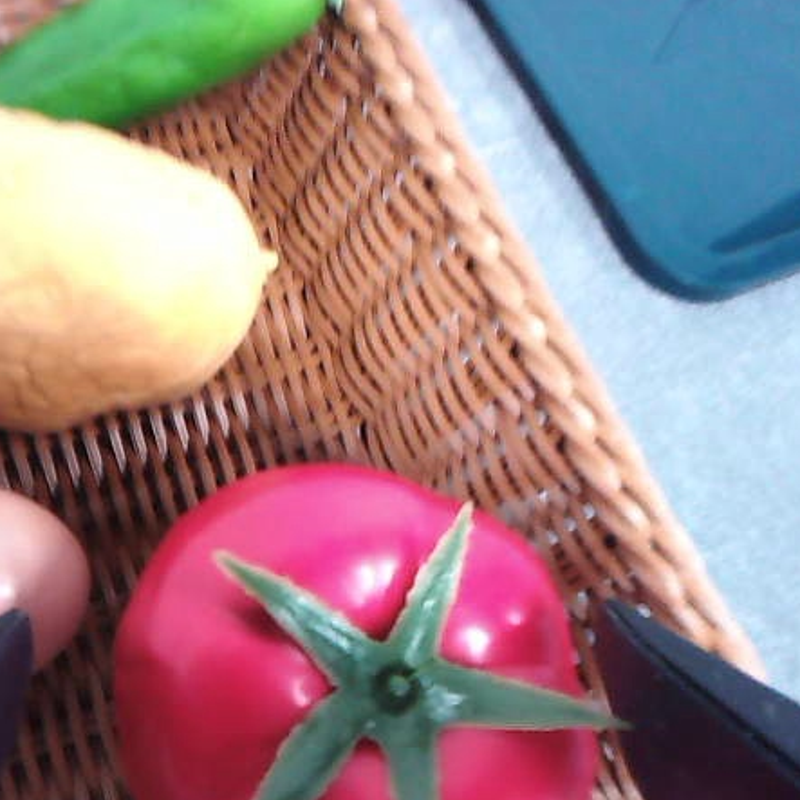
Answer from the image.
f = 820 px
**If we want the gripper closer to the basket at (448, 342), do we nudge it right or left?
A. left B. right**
B

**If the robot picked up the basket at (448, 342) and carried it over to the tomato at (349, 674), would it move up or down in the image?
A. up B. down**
B

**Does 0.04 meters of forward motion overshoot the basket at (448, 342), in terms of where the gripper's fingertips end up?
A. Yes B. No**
B

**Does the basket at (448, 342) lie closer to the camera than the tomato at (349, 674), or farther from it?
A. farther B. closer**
A

